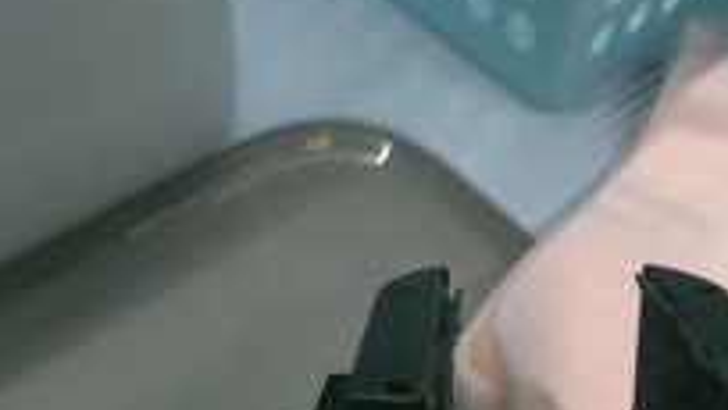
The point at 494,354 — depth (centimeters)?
around 14.5 centimeters
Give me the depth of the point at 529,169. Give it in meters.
around 0.197 meters
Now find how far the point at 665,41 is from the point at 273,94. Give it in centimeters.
around 11.5 centimeters
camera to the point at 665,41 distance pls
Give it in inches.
around 8.9 inches
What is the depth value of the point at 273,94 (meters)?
around 0.214 meters
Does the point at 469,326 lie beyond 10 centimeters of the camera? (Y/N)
Y
